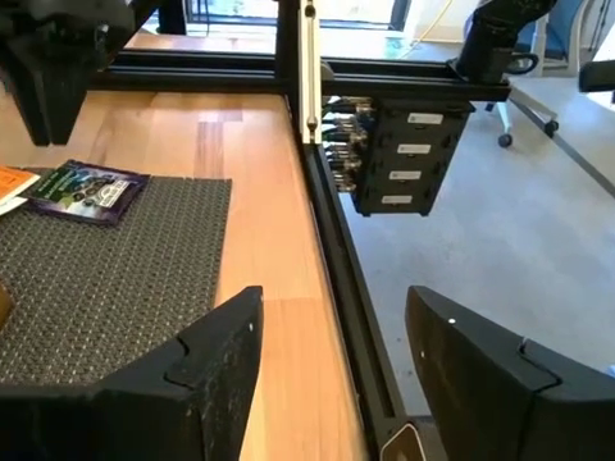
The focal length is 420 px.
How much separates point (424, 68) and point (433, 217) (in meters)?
1.253

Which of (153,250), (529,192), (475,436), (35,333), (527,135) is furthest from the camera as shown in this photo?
(527,135)

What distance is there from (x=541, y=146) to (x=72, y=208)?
8.325ft

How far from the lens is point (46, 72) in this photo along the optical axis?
29.9 centimetres

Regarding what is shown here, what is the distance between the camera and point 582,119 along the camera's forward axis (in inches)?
104.79

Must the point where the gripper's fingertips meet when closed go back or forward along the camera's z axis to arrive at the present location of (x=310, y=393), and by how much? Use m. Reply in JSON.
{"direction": "forward", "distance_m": 0.127}

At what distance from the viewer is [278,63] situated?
1.561 feet

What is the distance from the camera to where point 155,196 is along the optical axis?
34.1 centimetres

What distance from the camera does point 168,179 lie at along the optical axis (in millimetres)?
359

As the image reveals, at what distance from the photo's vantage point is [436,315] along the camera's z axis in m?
0.087

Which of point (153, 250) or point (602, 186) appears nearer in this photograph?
point (153, 250)

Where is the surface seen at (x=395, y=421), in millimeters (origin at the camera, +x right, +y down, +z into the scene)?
(47, 104, 224)

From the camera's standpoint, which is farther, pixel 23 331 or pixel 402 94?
pixel 402 94

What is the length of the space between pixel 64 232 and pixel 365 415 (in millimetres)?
246

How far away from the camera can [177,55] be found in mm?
499

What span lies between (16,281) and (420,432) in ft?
0.853

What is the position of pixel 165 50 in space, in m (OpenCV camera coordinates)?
(-0.175, -0.222, 0.507)

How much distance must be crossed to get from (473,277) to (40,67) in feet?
4.825

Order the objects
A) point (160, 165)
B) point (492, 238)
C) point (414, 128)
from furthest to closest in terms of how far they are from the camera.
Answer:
point (492, 238)
point (414, 128)
point (160, 165)

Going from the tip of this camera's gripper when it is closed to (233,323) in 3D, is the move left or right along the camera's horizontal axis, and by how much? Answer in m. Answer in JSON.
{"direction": "left", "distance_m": 0.021}

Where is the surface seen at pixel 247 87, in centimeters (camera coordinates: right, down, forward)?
(-7.1, -16.8, 48.8)

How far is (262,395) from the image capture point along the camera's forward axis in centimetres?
23.1

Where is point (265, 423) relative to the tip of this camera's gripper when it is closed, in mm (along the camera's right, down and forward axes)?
(-29, 83, 111)

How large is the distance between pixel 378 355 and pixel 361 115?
372mm

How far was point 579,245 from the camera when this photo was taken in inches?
67.61

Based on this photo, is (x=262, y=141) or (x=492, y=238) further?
(x=492, y=238)

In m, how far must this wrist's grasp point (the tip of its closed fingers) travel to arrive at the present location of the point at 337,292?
0.184
